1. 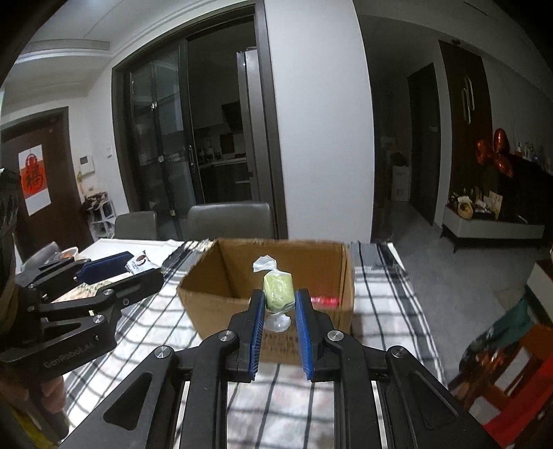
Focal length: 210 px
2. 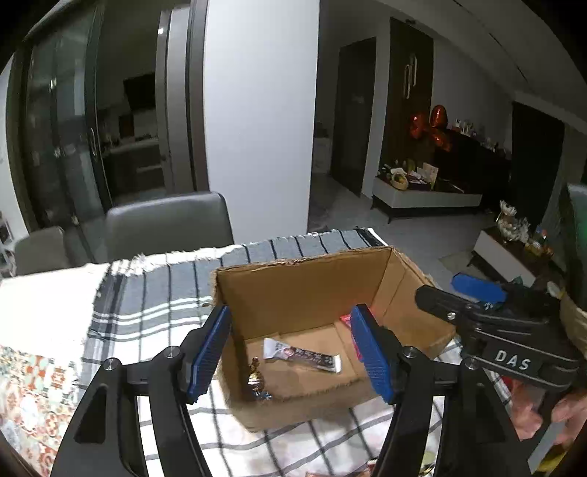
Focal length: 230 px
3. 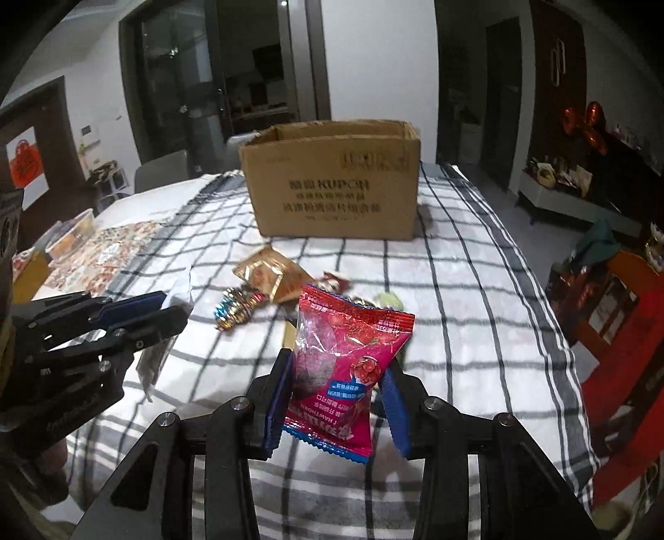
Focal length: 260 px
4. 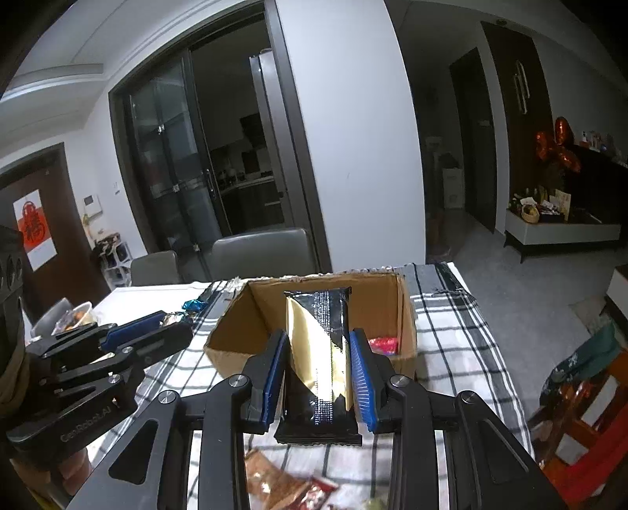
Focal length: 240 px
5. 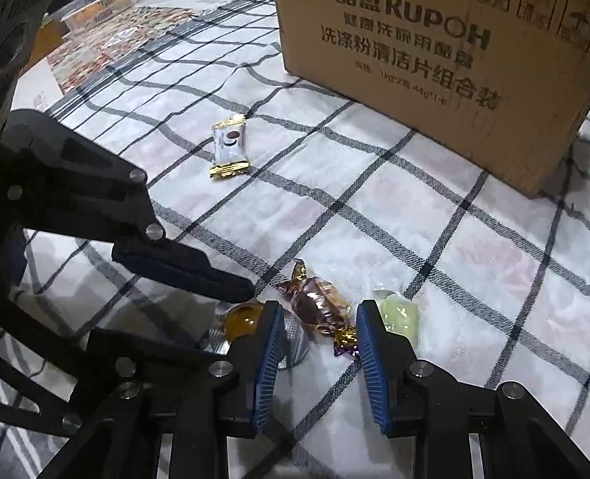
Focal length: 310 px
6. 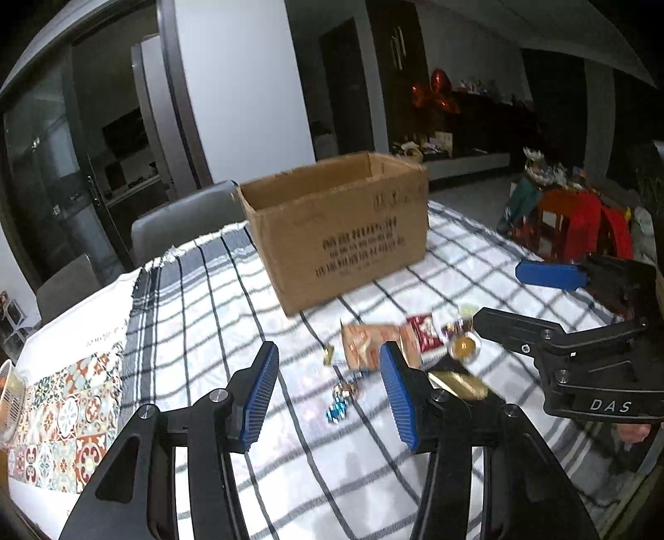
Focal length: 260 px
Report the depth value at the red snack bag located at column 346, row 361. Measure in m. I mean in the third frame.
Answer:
about 0.11 metres
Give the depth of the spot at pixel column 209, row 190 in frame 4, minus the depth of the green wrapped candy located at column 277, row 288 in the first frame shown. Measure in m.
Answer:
1.38 metres
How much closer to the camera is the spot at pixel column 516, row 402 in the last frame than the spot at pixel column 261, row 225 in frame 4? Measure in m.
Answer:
3.39 metres
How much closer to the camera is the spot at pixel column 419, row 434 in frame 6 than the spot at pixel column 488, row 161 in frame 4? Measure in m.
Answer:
1.91 metres
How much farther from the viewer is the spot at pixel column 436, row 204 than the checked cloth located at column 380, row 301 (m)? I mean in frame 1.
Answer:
about 1.70 metres
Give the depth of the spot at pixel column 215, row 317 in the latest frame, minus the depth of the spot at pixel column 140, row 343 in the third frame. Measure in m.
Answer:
0.26 metres
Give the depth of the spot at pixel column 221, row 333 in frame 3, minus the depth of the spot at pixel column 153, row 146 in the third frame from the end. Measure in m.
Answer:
-1.12 metres
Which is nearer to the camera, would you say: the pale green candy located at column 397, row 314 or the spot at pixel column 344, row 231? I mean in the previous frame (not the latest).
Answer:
the pale green candy located at column 397, row 314
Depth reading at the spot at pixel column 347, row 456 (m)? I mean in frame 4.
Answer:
about 0.24 metres
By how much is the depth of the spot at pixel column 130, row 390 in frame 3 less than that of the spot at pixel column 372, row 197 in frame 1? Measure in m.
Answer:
1.10 metres
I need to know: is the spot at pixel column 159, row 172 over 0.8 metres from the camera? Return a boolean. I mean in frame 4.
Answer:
true
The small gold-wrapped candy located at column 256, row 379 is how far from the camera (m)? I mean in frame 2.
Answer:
about 0.25 metres
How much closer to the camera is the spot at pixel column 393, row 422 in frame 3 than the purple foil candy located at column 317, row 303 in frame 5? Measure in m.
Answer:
0.05 metres
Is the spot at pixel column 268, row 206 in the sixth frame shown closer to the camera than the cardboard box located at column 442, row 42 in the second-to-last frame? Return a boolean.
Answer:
false
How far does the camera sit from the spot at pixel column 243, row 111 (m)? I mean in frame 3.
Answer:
about 2.99 metres
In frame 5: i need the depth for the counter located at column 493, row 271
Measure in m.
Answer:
about 0.14 metres
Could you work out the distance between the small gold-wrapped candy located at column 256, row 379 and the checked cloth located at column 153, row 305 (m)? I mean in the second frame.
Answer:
about 0.25 metres
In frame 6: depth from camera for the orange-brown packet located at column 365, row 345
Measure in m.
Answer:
about 0.24 metres
